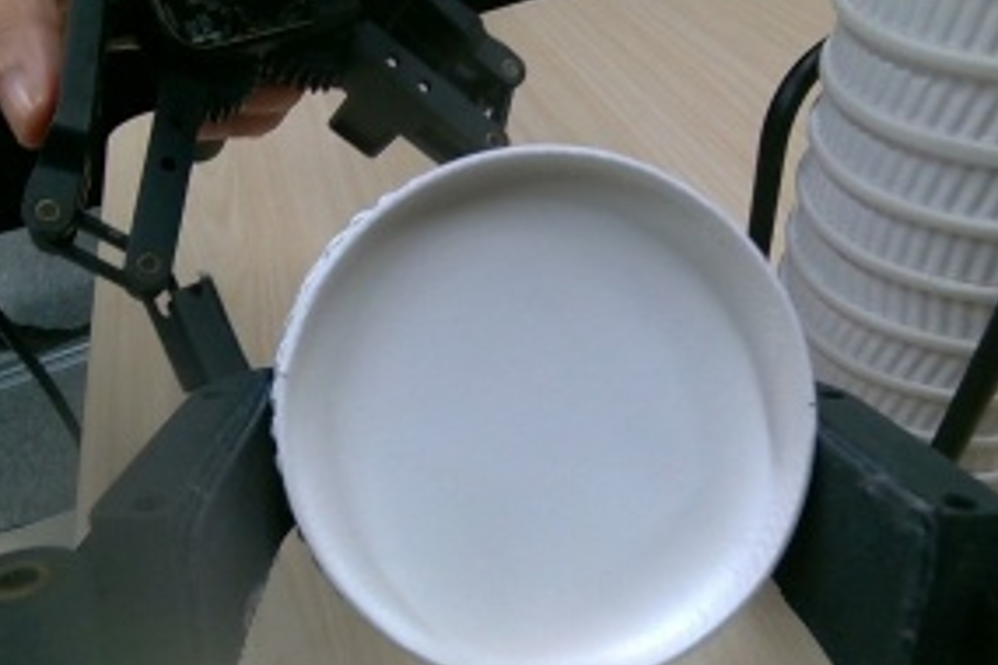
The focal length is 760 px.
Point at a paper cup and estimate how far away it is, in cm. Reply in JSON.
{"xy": [544, 386], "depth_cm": 8.3}
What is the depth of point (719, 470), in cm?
8.4
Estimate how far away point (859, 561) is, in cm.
7.7
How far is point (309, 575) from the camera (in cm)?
25.3
